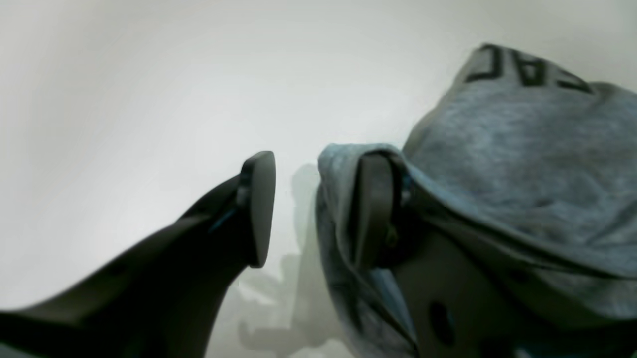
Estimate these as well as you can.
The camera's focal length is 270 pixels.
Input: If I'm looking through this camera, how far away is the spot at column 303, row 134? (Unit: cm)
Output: 19.6
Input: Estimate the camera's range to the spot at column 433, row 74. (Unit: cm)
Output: 20.0
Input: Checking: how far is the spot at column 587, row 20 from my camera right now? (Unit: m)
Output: 0.205
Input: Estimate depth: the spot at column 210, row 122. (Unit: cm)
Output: 19.4
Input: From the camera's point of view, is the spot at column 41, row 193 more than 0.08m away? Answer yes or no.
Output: Yes
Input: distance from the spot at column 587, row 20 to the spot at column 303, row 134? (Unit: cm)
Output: 23.8
